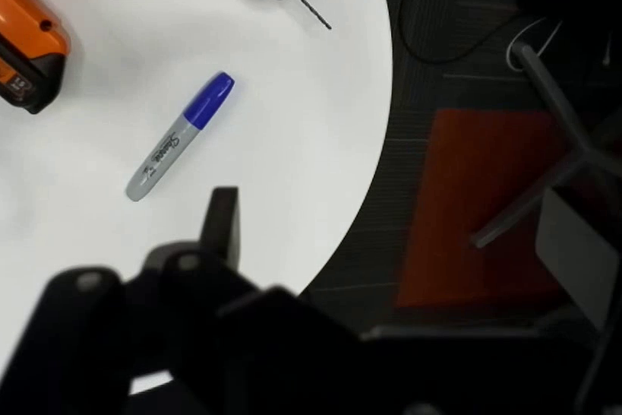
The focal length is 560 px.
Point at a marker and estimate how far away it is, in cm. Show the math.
Location: (179, 134)
Endpoints: (127, 196), (230, 77)
Span in the image = √((230 − 127)² + (196 − 77)²) = 157 px
Actual span ≈ 13.5 cm
Distance from the camera = focal length × actual span / span in the image = 560 × 13.5 / 157 = 48.2 cm
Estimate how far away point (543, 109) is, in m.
1.61
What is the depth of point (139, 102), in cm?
46.0
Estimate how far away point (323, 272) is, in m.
1.59
